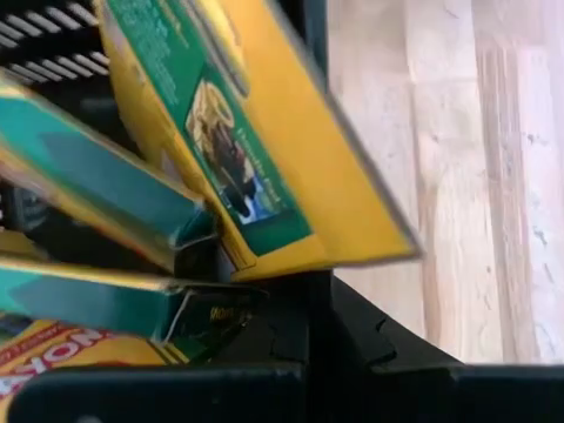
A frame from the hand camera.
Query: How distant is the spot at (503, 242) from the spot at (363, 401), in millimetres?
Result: Somewhere around 229 millimetres.
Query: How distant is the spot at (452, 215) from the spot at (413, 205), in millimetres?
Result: Somewhere around 27 millimetres.
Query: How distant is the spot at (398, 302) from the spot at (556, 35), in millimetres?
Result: Somewhere around 212 millimetres.
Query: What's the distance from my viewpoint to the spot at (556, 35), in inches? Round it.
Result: I'd say 10 inches.
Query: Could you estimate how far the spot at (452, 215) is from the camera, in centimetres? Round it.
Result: The camera is 25 centimetres from the spot at (452, 215).
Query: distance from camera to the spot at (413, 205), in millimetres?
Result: Approximately 258 millimetres.
